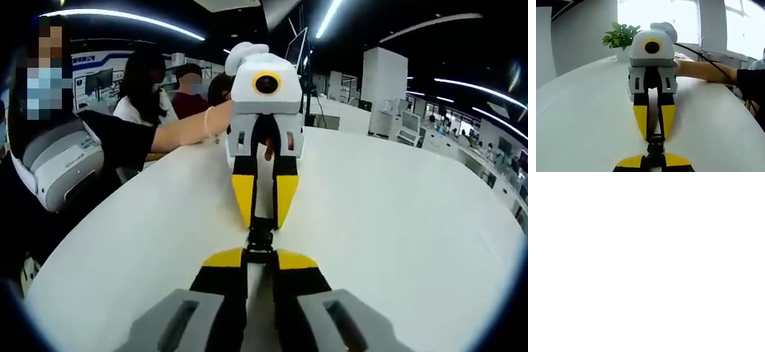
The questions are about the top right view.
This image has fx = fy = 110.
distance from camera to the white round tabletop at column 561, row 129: 15.3cm
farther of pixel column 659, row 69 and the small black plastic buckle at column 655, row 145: pixel column 659, row 69
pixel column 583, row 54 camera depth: 217.7cm
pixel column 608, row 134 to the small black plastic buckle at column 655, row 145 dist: 7.6cm
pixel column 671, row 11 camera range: 192.7cm
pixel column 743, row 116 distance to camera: 16.6cm
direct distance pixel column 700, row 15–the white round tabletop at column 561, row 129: 255.7cm
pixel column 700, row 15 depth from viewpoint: 179.4cm
